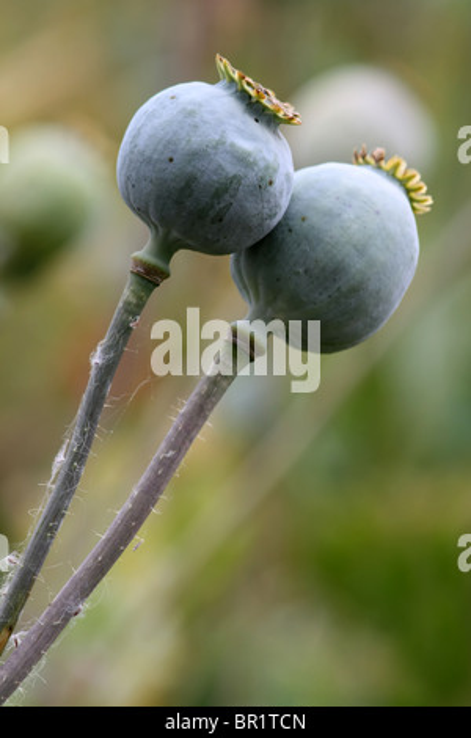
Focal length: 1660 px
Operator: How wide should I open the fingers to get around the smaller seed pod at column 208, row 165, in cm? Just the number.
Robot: 4.0
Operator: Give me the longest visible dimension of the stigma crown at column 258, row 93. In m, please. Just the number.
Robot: 0.023
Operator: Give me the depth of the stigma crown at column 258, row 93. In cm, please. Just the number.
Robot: 37.2
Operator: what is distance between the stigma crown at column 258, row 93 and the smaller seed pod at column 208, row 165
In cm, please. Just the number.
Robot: 2.0
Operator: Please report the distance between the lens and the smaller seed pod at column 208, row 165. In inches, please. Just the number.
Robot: 14.5
